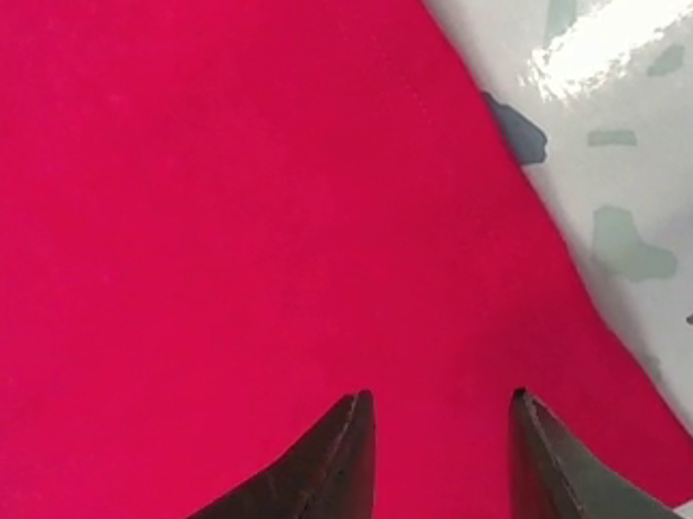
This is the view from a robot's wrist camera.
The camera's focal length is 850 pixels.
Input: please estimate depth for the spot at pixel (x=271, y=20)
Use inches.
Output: 8.3 in
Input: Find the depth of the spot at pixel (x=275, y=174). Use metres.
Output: 0.220 m
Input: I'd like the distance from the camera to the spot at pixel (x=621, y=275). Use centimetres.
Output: 18.7 cm
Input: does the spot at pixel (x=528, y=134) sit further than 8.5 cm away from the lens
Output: yes
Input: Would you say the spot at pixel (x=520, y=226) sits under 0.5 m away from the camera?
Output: yes
